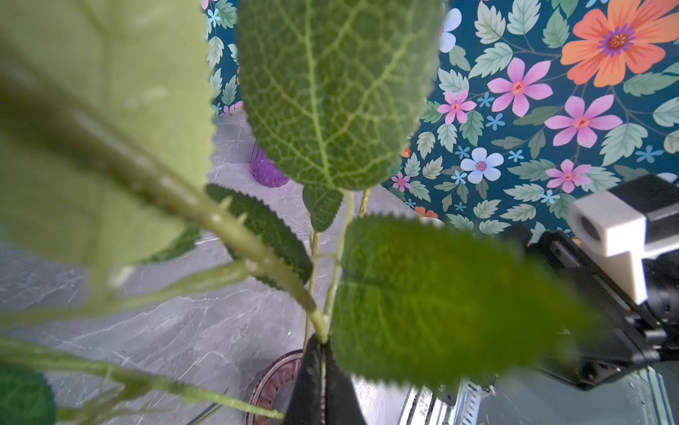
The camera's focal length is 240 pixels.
1. The spot at pixel (228,29) vs the spot at pixel (327,356): how much deeper into the scene is the first, in centimetres? Leave out the unit.
47.7
2. So which is further, the spot at pixel (578,121) or the spot at pixel (176,331)?
spot at pixel (578,121)
3. i need the depth for the spot at pixel (409,408)
Answer in centimetres. Leave out the unit.
42.4
4. Could you check if the spot at pixel (563,164) is closer to the camera than 27 centimetres?
Nope
